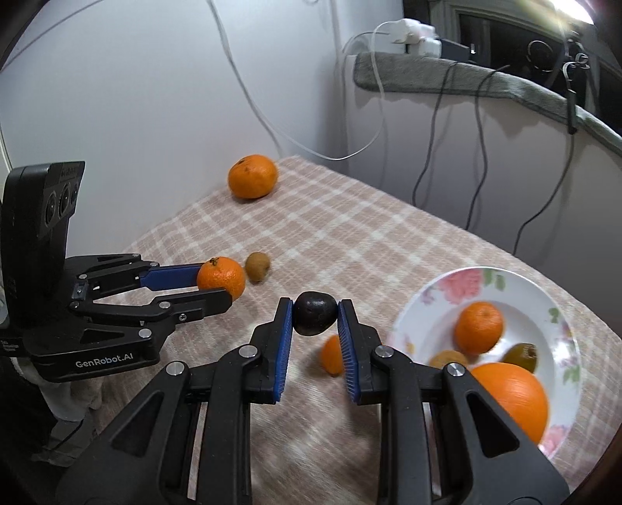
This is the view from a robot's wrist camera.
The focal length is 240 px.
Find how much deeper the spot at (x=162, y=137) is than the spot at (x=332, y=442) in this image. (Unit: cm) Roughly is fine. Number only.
15
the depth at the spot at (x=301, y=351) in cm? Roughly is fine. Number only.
17
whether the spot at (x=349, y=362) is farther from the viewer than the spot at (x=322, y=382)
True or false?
false
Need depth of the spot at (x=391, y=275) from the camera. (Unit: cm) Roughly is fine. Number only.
21
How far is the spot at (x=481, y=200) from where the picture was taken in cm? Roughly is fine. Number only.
35
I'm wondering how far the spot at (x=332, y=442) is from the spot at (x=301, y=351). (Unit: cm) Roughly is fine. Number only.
7
